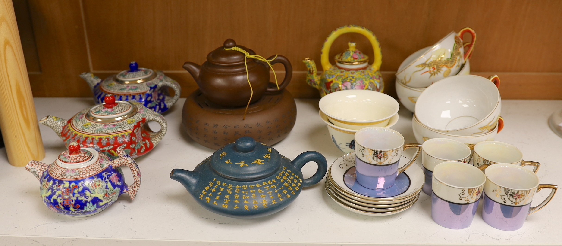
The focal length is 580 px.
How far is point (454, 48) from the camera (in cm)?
84.2
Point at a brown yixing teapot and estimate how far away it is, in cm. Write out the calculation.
Location: (236, 75)
Endpoints: (183, 66), (292, 74)
Size in pixels = sqrt((292 - 183)^2 + (74 - 66)^2) = 109 px
Real size ≈ 14.6 cm
Distance from the camera = focal length * real size / size in pixels = 580 * 14.6 / 109 = 77.7 cm
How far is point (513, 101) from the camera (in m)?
0.980
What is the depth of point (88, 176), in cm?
63.7
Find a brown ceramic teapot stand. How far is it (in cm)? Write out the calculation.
Location: (231, 121)
Endpoints: (182, 122), (296, 116)
Size in pixels = sqrt((296 - 182)^2 + (122 - 116)^2) = 114 px
Real size ≈ 15.4 cm
Distance from the camera = focal length * real size / size in pixels = 580 * 15.4 / 114 = 78.4 cm
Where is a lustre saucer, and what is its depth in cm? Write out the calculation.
Location: (349, 163)
Endpoints: (328, 175), (422, 184)
Size in pixels = sqrt((422 - 328)^2 + (184 - 175)^2) = 94 px
Real size ≈ 11.5 cm
Distance from the camera = focal length * real size / size in pixels = 580 * 11.5 / 94 = 71.0 cm
